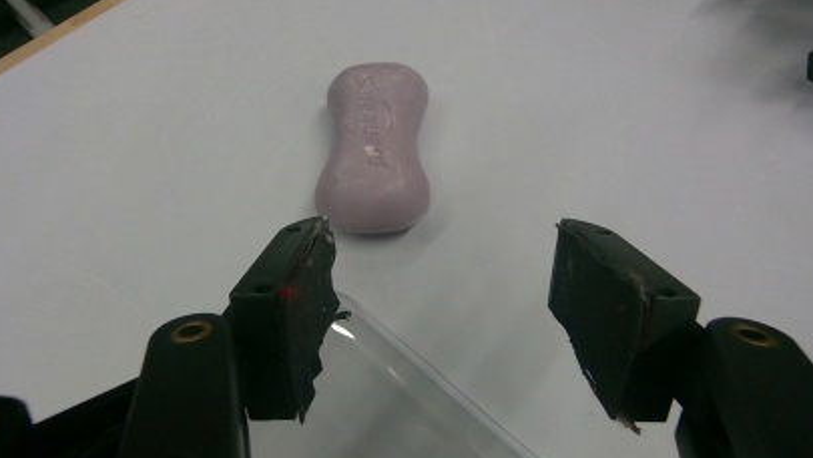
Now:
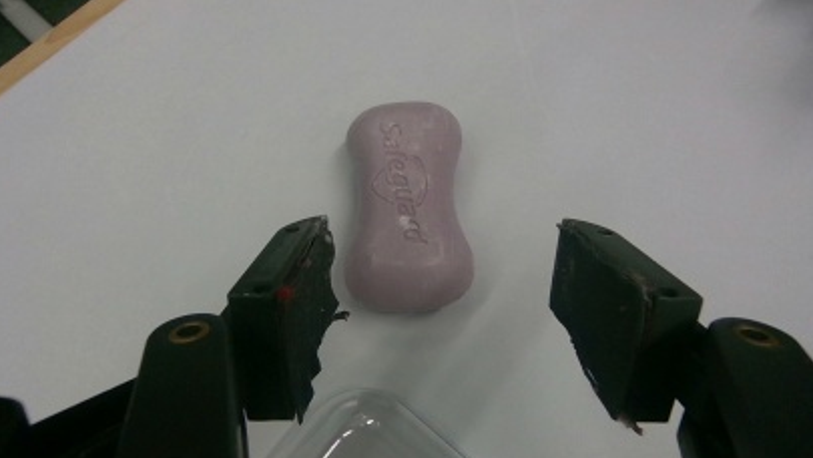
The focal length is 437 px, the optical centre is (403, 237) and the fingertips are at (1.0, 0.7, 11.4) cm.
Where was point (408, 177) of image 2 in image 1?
[376, 117]
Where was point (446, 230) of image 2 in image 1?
[405, 157]
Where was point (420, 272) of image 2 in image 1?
[380, 190]
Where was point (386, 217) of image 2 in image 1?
[354, 147]
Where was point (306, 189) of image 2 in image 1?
[290, 139]
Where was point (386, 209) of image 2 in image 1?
[354, 141]
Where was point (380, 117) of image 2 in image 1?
[356, 72]
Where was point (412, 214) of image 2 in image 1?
[377, 144]
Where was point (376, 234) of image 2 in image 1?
[344, 159]
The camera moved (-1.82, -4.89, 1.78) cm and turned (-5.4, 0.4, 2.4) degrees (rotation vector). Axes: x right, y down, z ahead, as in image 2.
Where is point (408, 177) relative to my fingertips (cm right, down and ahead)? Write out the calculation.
In image 1: (376, 117)
Lens distortion: small
Corrected for the turn = (376, 117) rotated by (5.4, -0.4, -2.4) degrees = (366, 73)
Parallax in y = 73 − 177 = -104 px
Pixels from centre = 73 − 237 = -164 px
Depth = (focal length × move down − pixels from centre × move ahead) ÷ parallax = (437 × (-4.89) − (-164) × 1.78) ÷ (-104) = (-2136.93 − (-291.92)) ÷ (-104) = -1845.01 ÷ (-104) = 17.7 cm
Right of the camera = (x − centre x) × depth ÷ focal length = (408 − 403) × 17.7 ÷ 437 = 0.2 cm
Down from the camera = (y − centre y) × depth ÷ focal length = (177 − 237) × 17.7 ÷ 437 = -2.4 cm
Offset = (right, down, depth) − fingertips = (0.2, -2.4, 17.7) − (1.0, 0.7, 11.4) = (-0.8, -3.1, 6.3) cm
Would closing now pinch that exact spot? no
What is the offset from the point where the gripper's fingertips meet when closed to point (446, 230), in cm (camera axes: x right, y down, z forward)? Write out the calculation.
In image 1: (405, 157)
Lens distortion: small
Corrected for the turn = (405, 157) rotated by (5.4, -0.4, -2.4) degrees = (398, 114)
Parallax in y = 114 − 230 = -116 px
Pixels from centre = 114 − 237 = -123 px
Depth = (focal length × move down − pixels from centre × move ahead) ÷ parallax = (437 × (-4.89) − (-123) × 1.78) ÷ (-116) = (-2136.93 − (-218.94)) ÷ (-116) = -1917.99 ÷ (-116) = 16.5 cm
Right of the camera = (x − centre x) × depth ÷ focal length = (446 − 403) × 16.5 ÷ 437 = 1.6 cm
Down from the camera = (y − centre y) × depth ÷ focal length = (230 − 237) × 16.5 ÷ 437 = -0.3 cm
Offset = (right, down, depth) − fingertips = (1.6, -0.3, 16.5) − (1.0, 0.7, 11.4) = (0.6, -1.0, 5.1) cm
Would closing now pinch that exact spot? no
